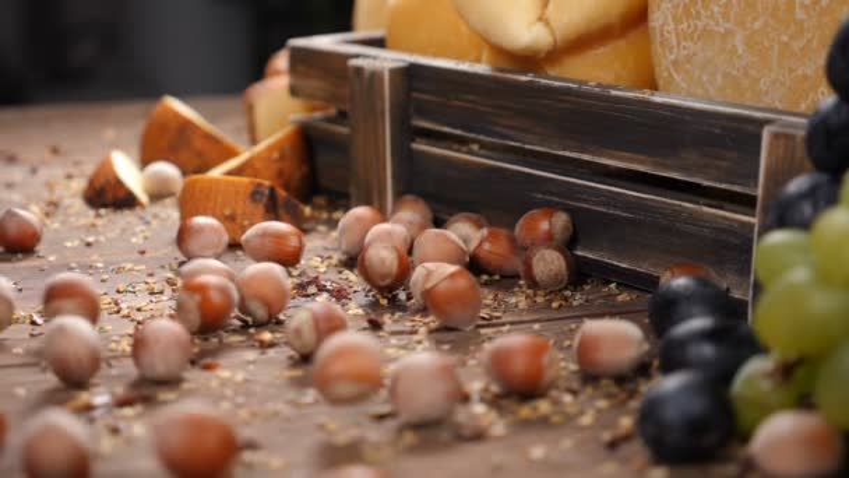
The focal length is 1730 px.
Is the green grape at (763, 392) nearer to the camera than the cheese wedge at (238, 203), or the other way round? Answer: the green grape
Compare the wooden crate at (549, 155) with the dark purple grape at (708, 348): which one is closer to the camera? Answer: the dark purple grape
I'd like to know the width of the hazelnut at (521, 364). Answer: 19 mm
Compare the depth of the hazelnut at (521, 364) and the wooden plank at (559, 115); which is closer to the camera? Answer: the hazelnut
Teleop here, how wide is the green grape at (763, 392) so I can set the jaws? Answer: 19 mm
